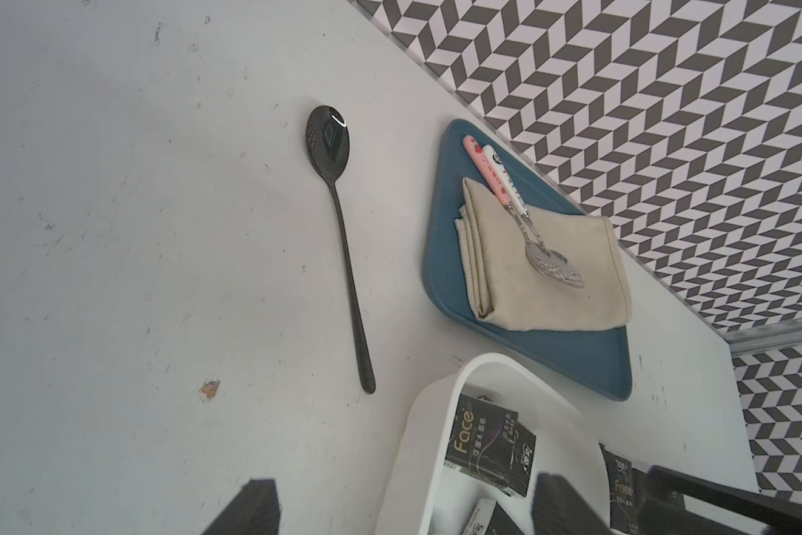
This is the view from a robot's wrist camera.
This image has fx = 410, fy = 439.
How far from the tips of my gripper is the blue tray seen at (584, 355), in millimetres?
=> 437
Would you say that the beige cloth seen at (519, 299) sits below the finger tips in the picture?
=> no
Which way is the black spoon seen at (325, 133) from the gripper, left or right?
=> left
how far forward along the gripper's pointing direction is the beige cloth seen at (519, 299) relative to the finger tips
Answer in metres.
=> 0.270
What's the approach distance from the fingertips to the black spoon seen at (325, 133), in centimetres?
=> 27.6
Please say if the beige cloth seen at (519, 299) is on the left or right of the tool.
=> right
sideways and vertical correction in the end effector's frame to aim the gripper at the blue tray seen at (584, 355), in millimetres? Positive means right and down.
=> (232, 221)
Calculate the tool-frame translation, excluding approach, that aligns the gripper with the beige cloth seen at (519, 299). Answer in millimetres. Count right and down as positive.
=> (137, 133)
